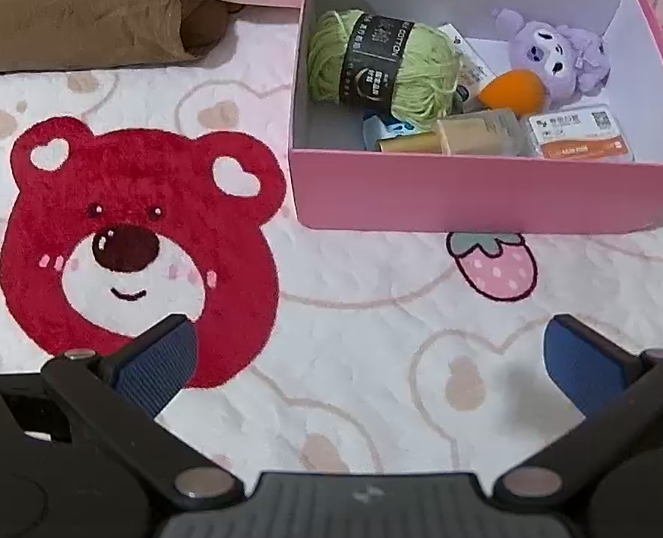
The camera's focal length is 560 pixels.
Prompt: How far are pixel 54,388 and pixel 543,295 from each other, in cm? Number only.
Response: 36.8

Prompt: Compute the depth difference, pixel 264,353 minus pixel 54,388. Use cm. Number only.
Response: 28.9

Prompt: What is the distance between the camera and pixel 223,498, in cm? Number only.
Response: 6.4

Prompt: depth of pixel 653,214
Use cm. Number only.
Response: 37.7

